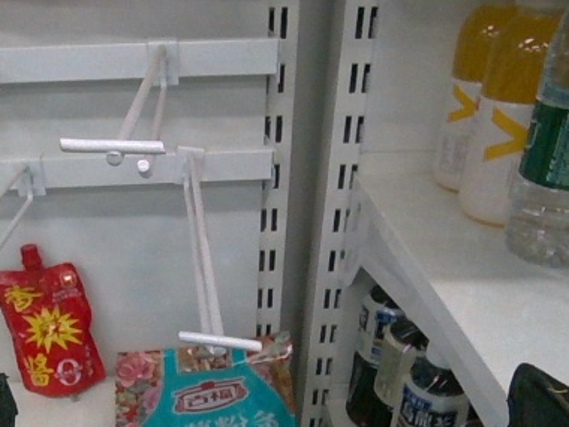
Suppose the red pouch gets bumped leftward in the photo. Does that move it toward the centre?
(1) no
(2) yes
1
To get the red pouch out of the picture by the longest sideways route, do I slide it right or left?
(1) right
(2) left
1
